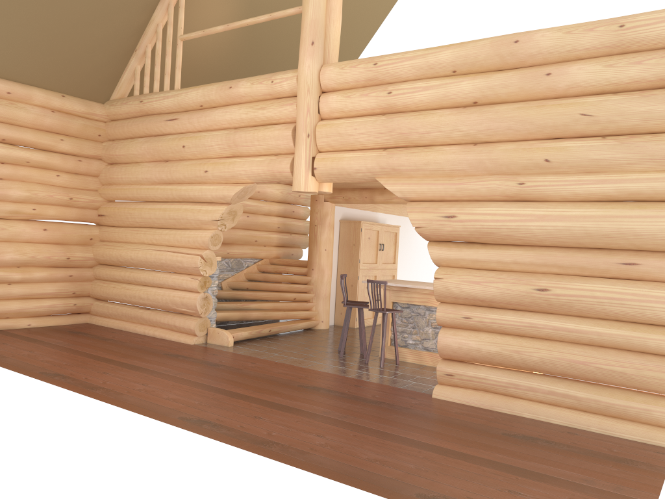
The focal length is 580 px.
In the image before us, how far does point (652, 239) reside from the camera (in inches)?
233

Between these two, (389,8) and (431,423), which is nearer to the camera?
(431,423)

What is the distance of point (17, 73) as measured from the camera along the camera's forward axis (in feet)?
33.1

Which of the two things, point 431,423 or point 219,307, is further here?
point 219,307

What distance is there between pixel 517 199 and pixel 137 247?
7.05 meters

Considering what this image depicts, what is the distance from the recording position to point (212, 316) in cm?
1017

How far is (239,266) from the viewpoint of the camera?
491 inches

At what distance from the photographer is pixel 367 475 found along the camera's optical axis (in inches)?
182

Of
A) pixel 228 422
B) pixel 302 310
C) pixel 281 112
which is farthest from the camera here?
pixel 302 310

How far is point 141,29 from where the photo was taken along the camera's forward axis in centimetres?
1094

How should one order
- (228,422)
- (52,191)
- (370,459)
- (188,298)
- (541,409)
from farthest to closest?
(52,191), (188,298), (541,409), (228,422), (370,459)

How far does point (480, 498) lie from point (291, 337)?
7.09 m

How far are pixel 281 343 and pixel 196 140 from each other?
3875mm

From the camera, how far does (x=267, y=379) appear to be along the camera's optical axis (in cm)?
765

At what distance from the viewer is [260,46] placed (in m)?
13.0

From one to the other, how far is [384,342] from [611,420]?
3.54m

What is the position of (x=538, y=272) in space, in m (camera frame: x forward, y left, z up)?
(6.72, -2.41, -0.27)

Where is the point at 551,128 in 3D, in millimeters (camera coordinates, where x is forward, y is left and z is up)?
(6576, -2495, 1383)

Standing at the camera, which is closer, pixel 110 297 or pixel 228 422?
pixel 228 422

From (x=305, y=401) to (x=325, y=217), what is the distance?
631cm

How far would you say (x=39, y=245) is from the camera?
1067 cm

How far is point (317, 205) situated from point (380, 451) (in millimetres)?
7863

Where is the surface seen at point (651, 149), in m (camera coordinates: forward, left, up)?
(5.95, -3.30, 1.03)
